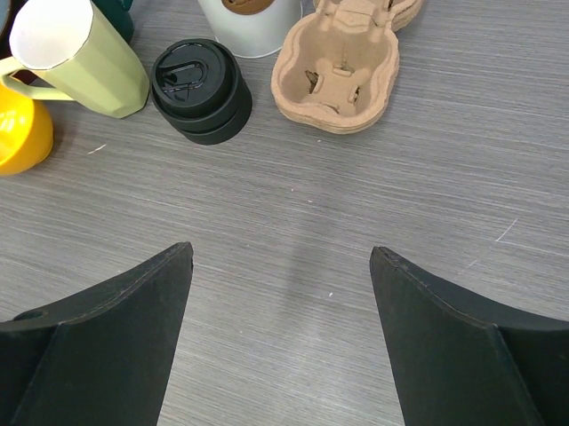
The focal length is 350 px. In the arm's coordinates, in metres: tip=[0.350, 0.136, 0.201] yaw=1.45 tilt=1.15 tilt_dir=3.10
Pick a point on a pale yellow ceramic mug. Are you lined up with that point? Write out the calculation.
Pale yellow ceramic mug: pixel (64, 40)
Going straight down, the gripper lands at: (317, 284)
Offset right in the image: about -0.205 m
Offset up in the image: about 0.199 m
Image right, in the arm's axes = (cos(yaw), sin(yaw)) = (cos(1.45), sin(1.45)) = (0.121, 0.993)
Image up, in the arm's axes = (-sin(yaw), cos(yaw)) = (-0.993, 0.121)
Move = offset right * image right + offset up * image up = -0.205 * (0.121, 0.993) + 0.199 * (-0.993, 0.121) = (-0.222, -0.179) m
Goal = tip + move = (0.350, 0.136) + (-0.222, -0.179) = (0.128, -0.043) m
Distance to move = sqrt((-0.222)^2 + (-0.179)^2) = 0.285 m
Lined up (within 0.02 m)? 0.285 >= 0.02, so no
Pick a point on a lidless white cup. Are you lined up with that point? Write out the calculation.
Lidless white cup: pixel (253, 35)
Going straight down, the gripper lands at: (317, 284)
Offset right in the image: about -0.059 m
Offset up in the image: about 0.250 m
Image right, in the arm's axes = (cos(yaw), sin(yaw)) = (cos(1.45), sin(1.45)) = (0.121, 0.993)
Image up, in the arm's axes = (-sin(yaw), cos(yaw)) = (-0.993, 0.121)
Move = offset right * image right + offset up * image up = -0.059 * (0.121, 0.993) + 0.250 * (-0.993, 0.121) = (-0.255, -0.028) m
Goal = tip + move = (0.350, 0.136) + (-0.255, -0.028) = (0.095, 0.108) m
Distance to move = sqrt((-0.255)^2 + (-0.028)^2) = 0.257 m
Lined up (within 0.02 m)? 0.257 >= 0.02, so no
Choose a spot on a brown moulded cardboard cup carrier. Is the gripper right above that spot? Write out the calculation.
Brown moulded cardboard cup carrier: pixel (336, 67)
Going straight down, the gripper lands at: (317, 284)
Offset right in the image: about 0.025 m
Offset up in the image: about 0.211 m
Image right, in the arm's axes = (cos(yaw), sin(yaw)) = (cos(1.45), sin(1.45)) = (0.121, 0.993)
Image up, in the arm's axes = (-sin(yaw), cos(yaw)) = (-0.993, 0.121)
Move = offset right * image right + offset up * image up = 0.025 * (0.121, 0.993) + 0.211 * (-0.993, 0.121) = (-0.206, 0.050) m
Goal = tip + move = (0.350, 0.136) + (-0.206, 0.050) = (0.144, 0.186) m
Distance to move = sqrt((-0.206)^2 + 0.050^2) = 0.212 m
Lined up (within 0.02 m)? 0.212 >= 0.02, so no
